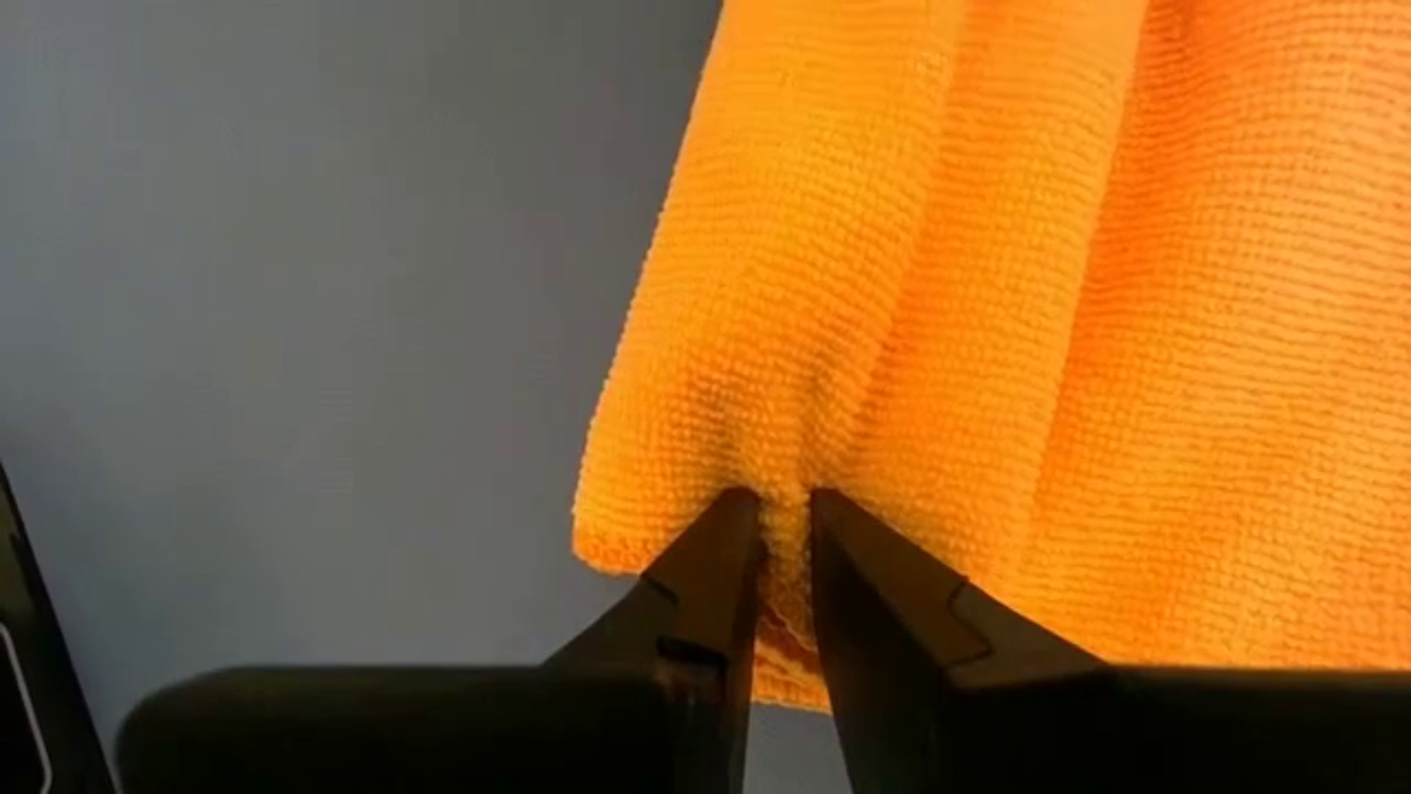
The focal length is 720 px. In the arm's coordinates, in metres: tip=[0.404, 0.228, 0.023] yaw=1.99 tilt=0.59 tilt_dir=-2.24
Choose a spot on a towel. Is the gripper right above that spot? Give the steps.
Towel: pixel (777, 468)
Where the gripper would land: (797, 521)
Offset right in the picture: about 0.000 m
Offset up in the picture: about 0.008 m
Picture right, in the arm's axes = (cos(yaw), sin(yaw)) = (cos(1.99), sin(1.99)) = (-0.407, 0.913)
Picture up, in the arm's axes = (-sin(yaw), cos(yaw)) = (-0.913, -0.407)
Move = offset right * picture right + offset up * picture up = 0.000 * (-0.407, 0.913) + 0.008 * (-0.913, -0.407) = (-0.007, -0.003) m
Target = tip + move = (0.404, 0.228) + (-0.007, -0.003) = (0.397, 0.225) m
Distance to move = sqrt((-0.007)^2 + (-0.003)^2) = 0.008 m
Lined up (within 0.02 m)? 0.008 < 0.02, so yes
